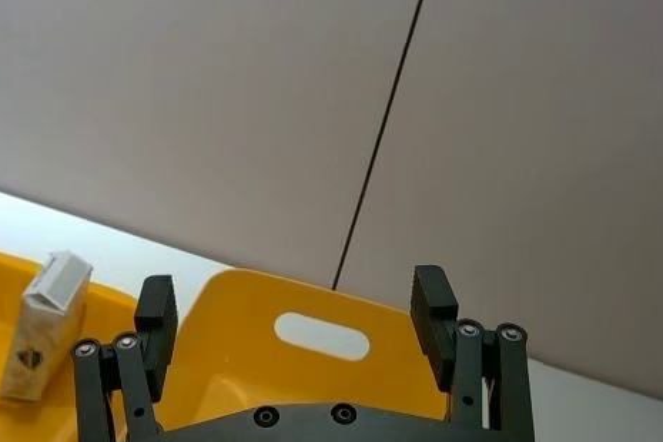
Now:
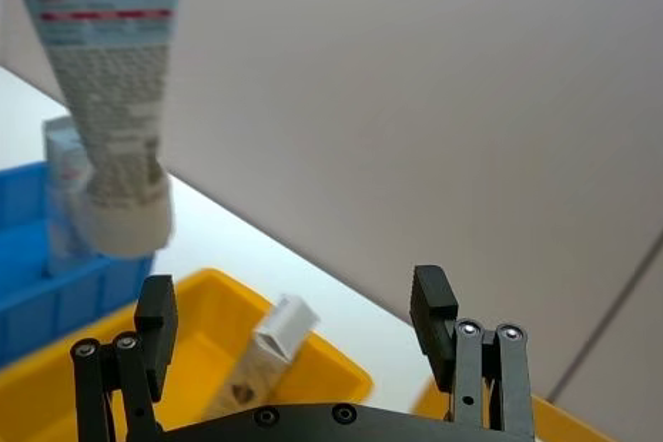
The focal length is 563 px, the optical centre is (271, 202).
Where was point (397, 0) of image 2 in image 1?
out of view
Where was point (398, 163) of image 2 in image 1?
[154, 107]
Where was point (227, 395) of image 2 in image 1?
[16, 364]
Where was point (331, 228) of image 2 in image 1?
[109, 184]
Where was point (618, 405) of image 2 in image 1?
[380, 276]
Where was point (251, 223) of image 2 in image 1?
[29, 197]
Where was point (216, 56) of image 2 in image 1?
out of view
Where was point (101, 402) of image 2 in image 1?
on the gripper
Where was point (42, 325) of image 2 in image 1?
out of view
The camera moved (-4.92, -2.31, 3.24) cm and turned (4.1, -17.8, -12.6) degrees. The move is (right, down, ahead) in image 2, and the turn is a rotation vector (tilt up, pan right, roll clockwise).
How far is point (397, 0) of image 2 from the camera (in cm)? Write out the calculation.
Same point in image 1: out of view, so can't triangulate
Estimated depth ≈ 55.1 cm
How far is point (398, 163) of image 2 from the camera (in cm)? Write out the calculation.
Same point in image 1: (154, 107)
Lens distortion: small
Without the rotation = (154, 107) rotated by (-4.1, 17.8, 12.6) degrees = (348, 145)
Disparity in x = 348 − 398 = -50 px
Pixels from centre = 348 − 271 = 77 px
Depth = (focal length × move right − pixels from centre × move ahead) / disparity = (563 × (-4.92) − 77 × 3.24) / (-50) = (-2769.96 − 249.48) / (-50) = -3019.44 / (-50) = 60.4 cm
